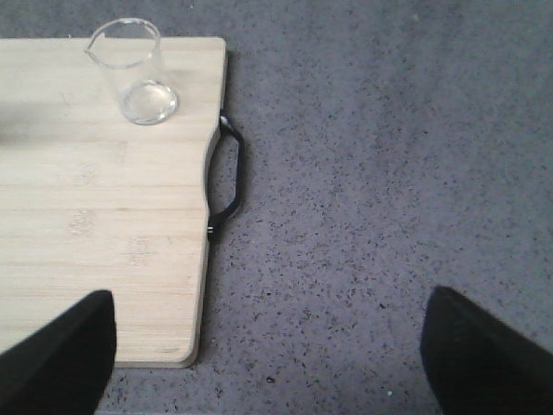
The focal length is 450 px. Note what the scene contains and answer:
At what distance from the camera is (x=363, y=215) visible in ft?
1.058

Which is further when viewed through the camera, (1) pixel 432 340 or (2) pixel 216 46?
(2) pixel 216 46

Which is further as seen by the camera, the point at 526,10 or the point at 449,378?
the point at 526,10

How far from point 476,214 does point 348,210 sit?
0.088 meters

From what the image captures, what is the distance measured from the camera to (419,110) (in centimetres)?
37.2

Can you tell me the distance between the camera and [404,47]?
0.411m

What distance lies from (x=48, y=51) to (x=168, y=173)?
0.583 feet

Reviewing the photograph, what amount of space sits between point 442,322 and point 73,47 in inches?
15.62

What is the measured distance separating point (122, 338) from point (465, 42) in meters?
0.374

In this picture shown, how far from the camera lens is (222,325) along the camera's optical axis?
0.283m

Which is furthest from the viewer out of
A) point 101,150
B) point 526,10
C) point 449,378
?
point 526,10

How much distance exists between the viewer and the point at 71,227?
11.87 inches

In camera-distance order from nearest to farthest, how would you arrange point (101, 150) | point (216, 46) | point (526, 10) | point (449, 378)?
point (449, 378), point (101, 150), point (216, 46), point (526, 10)

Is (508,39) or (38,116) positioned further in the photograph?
(508,39)

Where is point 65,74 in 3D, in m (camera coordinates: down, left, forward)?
(-0.110, 0.175, 0.379)

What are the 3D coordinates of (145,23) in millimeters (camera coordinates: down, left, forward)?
(-128, 91, 317)

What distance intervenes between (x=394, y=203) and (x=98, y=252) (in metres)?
0.203

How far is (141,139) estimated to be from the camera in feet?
1.117

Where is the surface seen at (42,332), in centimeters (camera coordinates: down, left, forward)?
(2.5, 4.6, 9.2)

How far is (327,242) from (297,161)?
7.2 cm

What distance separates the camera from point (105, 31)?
0.316 m

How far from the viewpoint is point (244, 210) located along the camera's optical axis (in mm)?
326

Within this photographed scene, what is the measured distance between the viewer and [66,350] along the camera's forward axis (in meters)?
0.089
